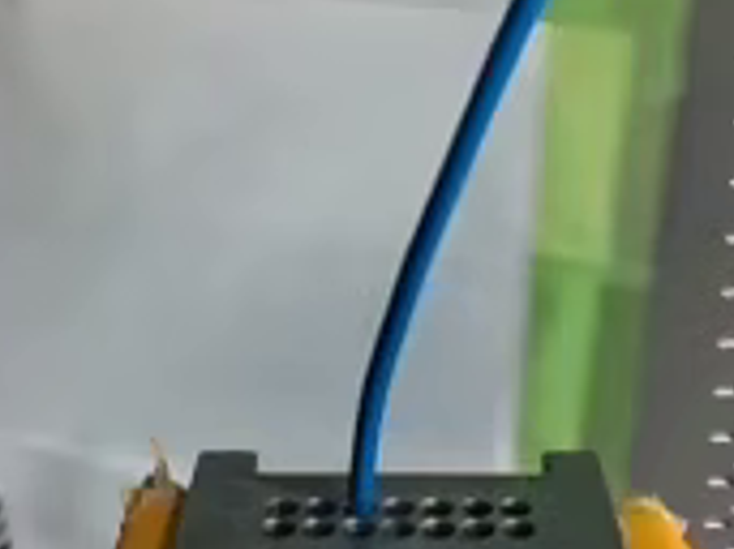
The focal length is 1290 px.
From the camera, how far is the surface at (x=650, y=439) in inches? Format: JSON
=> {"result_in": 18}
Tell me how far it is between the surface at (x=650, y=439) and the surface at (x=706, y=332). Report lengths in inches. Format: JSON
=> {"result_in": 2}
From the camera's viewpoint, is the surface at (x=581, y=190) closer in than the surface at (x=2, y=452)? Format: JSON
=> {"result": true}
